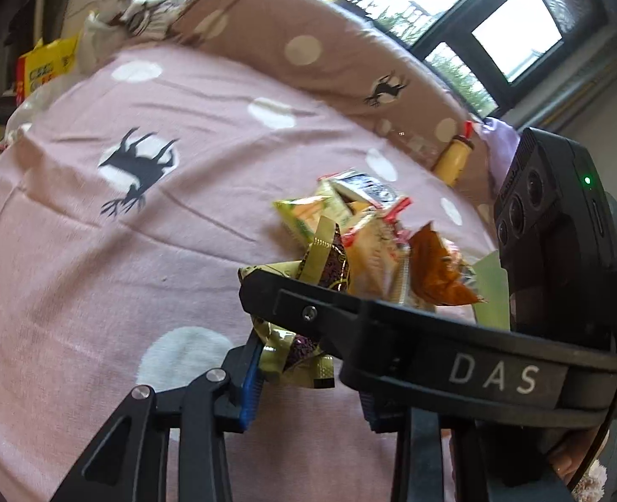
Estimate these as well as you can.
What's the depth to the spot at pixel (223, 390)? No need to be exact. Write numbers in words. seven centimetres
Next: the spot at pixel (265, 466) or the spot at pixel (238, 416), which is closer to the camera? the spot at pixel (238, 416)
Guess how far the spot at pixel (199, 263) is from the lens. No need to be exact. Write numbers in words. sixteen centimetres
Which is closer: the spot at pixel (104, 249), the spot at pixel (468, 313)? the spot at pixel (104, 249)
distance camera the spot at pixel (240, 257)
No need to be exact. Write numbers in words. eighteen centimetres
